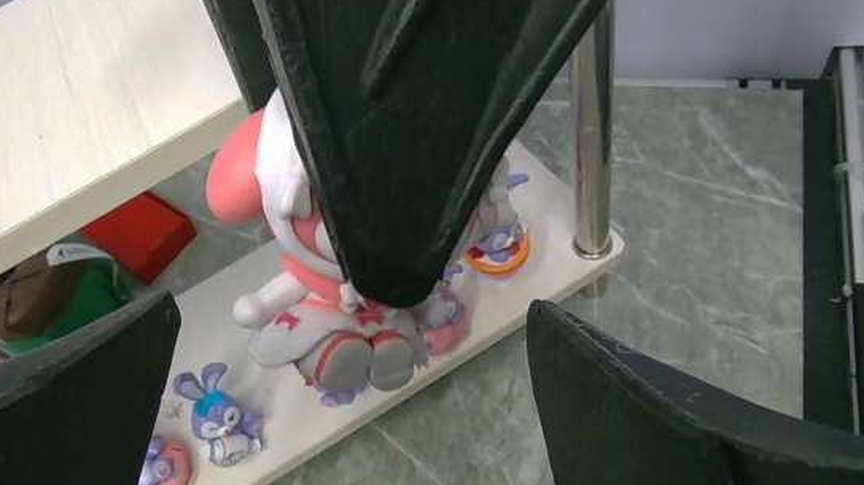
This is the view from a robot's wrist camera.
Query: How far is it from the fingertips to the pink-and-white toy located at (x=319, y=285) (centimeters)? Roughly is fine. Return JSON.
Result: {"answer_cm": 4}
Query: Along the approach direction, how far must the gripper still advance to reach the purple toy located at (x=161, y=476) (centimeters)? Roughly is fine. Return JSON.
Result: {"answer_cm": 7}
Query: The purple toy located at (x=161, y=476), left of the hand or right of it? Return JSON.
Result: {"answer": "left"}
